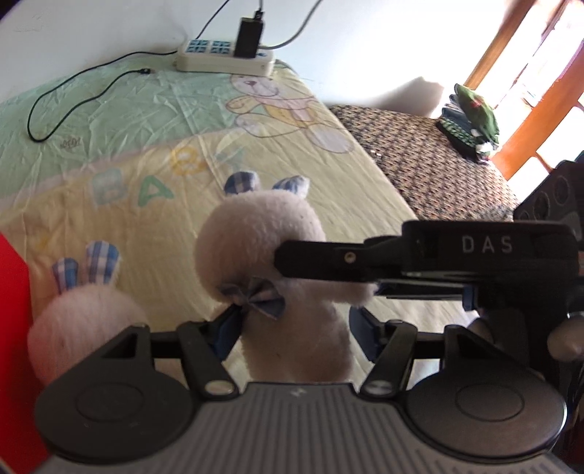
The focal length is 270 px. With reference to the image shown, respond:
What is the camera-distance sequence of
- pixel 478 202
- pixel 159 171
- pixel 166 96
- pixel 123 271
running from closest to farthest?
pixel 123 271 < pixel 159 171 < pixel 166 96 < pixel 478 202

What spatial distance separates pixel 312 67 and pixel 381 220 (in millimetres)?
510

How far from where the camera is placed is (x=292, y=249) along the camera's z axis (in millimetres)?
121

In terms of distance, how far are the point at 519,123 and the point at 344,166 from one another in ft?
3.740

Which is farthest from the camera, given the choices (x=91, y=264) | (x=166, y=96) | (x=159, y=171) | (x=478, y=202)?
(x=478, y=202)

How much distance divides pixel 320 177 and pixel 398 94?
74.0 cm

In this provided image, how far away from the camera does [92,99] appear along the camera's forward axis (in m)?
0.258

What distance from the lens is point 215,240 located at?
0.130 m

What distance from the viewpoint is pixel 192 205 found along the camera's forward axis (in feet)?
0.738

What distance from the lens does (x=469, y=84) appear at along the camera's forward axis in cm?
86.3

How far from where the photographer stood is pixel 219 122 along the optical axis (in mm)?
296

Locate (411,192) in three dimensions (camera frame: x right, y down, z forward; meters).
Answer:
(0.243, -0.109, 0.558)

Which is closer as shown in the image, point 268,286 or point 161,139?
point 268,286

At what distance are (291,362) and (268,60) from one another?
0.437 metres

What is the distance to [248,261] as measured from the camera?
12.8cm

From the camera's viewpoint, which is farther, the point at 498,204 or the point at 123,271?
the point at 498,204

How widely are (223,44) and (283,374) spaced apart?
498 millimetres

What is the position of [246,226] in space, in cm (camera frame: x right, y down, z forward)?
(-2.7, -0.8, 13.0)

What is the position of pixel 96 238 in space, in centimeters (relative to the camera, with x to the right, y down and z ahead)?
(-17.0, -0.3, 17.8)

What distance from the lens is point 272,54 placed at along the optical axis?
385mm

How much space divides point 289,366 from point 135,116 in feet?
1.069

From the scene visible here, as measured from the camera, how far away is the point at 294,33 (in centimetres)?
47.5

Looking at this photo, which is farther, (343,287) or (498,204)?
(498,204)
